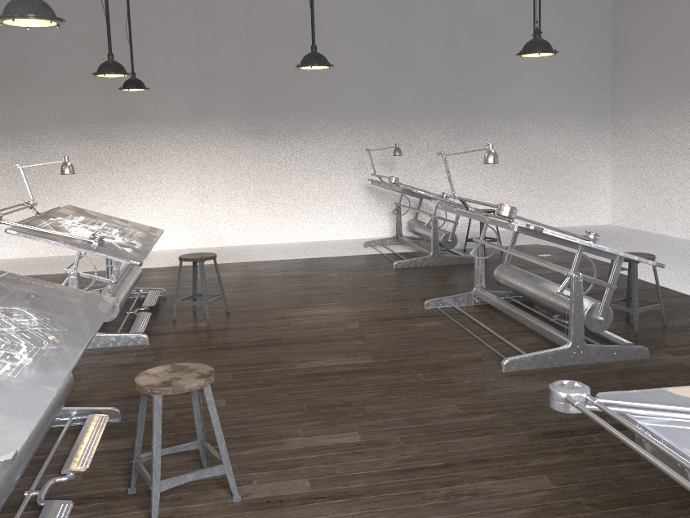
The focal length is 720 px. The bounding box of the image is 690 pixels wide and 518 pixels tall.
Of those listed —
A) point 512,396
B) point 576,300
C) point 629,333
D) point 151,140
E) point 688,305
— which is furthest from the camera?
point 151,140

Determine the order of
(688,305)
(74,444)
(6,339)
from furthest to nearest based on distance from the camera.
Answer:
(688,305) → (74,444) → (6,339)

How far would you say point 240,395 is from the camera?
13.7 feet

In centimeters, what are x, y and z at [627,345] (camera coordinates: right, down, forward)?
(179, 55, 457)

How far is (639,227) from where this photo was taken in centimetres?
1050

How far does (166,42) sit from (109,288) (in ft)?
18.2

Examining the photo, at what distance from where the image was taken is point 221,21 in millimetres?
9868

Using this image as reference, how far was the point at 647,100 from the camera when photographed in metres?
10.1

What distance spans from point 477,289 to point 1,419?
4.53 meters

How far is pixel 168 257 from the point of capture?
31.1ft

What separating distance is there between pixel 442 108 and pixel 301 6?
2491 millimetres

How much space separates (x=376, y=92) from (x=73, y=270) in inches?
245

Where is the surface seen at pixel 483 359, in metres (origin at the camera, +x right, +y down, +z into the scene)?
(0.89, 0.65, 4.68)

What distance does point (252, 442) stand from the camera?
3527 millimetres

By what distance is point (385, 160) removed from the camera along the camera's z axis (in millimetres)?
10549

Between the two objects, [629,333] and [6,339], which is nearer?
[6,339]

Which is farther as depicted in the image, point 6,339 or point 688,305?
point 688,305

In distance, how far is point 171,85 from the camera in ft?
32.4

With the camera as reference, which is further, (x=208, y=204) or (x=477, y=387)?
(x=208, y=204)

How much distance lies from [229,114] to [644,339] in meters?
6.79

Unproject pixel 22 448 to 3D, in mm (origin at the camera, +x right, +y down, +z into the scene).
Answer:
(-1222, 718, 2794)

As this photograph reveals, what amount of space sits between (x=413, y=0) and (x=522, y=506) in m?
8.78

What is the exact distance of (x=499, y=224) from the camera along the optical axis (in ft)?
15.1
